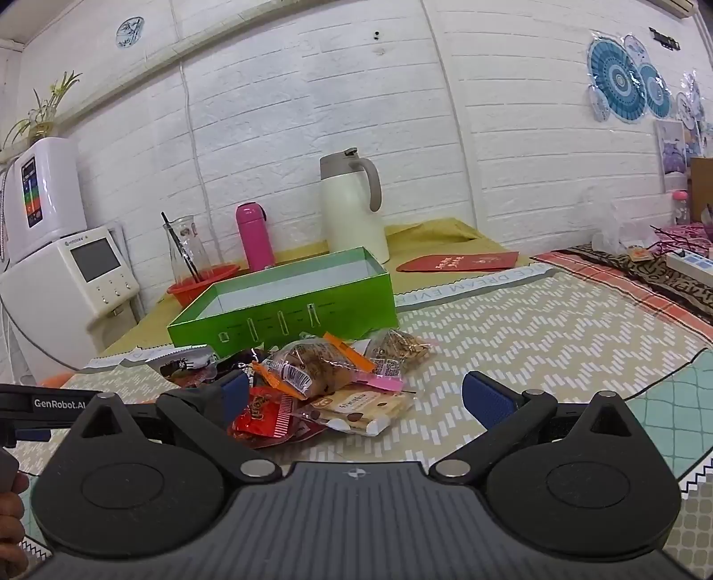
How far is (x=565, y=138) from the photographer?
0.744 m

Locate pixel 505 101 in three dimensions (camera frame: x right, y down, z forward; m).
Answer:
(0.389, -0.497, 0.715)

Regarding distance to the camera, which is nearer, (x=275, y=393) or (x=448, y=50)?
(x=275, y=393)

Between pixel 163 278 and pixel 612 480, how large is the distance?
966 mm

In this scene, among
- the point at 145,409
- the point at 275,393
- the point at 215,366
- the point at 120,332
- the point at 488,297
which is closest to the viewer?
the point at 145,409

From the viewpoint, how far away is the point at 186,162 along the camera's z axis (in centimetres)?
72.6

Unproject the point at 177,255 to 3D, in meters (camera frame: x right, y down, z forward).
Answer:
(-0.403, -0.076, 0.661)

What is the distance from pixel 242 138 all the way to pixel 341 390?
70.7 centimetres

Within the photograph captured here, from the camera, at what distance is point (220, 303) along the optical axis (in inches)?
21.77

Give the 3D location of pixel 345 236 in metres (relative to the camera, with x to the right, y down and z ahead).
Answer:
(-0.026, -0.112, 0.690)

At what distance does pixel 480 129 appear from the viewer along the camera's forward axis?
738mm

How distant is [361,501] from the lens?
48 millimetres

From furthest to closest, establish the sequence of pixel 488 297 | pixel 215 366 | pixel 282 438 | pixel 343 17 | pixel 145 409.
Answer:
pixel 343 17, pixel 488 297, pixel 215 366, pixel 282 438, pixel 145 409

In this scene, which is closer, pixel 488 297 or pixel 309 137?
pixel 488 297

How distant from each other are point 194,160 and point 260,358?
0.658 meters

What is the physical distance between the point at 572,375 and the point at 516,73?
2.776 feet

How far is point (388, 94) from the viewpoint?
710mm

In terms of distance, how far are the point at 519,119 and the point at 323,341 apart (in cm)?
81.7

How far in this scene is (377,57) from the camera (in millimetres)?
678

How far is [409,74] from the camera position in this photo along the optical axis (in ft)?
2.279

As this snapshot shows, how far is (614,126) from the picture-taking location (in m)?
0.728

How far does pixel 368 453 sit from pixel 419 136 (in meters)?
0.737

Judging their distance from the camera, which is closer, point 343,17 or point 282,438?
point 282,438
